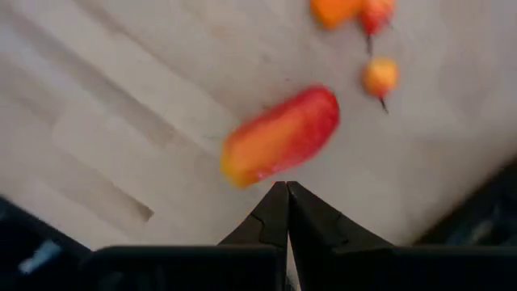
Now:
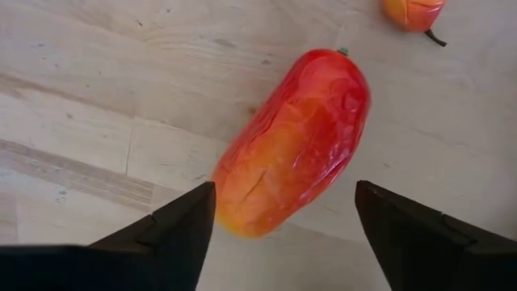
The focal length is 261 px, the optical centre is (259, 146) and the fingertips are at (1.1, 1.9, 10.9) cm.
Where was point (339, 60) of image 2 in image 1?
[329, 96]
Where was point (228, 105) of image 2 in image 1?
[252, 97]
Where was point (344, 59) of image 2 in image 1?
[332, 98]
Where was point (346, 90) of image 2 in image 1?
[328, 115]
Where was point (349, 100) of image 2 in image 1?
[327, 120]
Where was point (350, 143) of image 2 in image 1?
[319, 143]
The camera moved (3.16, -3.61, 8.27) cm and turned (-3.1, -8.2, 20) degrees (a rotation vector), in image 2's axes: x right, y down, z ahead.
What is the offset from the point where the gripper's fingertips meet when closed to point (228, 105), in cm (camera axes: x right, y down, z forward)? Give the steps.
Match in image 1: (252, 97)
Lens distortion: small
Without the rotation = (252, 97) rotated by (3.1, 8.2, -20) degrees = (270, 81)
Shift in x = 270 - 228 = 42 px
Pixels from centre = 270 - 259 = 11 px
Depth = (focal length × move right - pixels from centre × move ahead) / shift = (261 × 3.16 - 11 × 8.27) / 42 = (824.76 - 90.97) / 42 = 733.79 / 42 = 17.5 cm
Right of the camera = (x - centre x) × depth / focal length = (228 - 259) × 17.5 / 261 = -2.1 cm
Down from the camera = (y - centre y) × depth / focal length = (105 - 146) × 17.5 / 261 = -2.7 cm
Offset = (right, down, depth) - fingertips = (-2.1, -2.7, 17.5) - (1.1, 1.9, 10.9) = (-3.2, -4.6, 6.6) cm
Would the fingertips close on that exact spot? no
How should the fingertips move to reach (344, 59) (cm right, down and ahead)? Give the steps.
Match in image 1: (332, 98)
Lens distortion: small, but the parallax is too slight for a reliable depth
Depth by eye ≈ 13.3 cm
Right of the camera = (x - centre x) × depth / focal length = (344 - 259) × 13.3 / 261 = 4.3 cm
Down from the camera = (y - centre y) × depth / focal length = (59 - 146) × 13.3 / 261 = -4.4 cm
Offset = (right, down, depth) - fingertips = (4.3, -4.4, 13.3) - (1.1, 1.9, 10.9) = (3.2, -6.3, 2.4) cm
Would the fingertips close on that exact spot? no
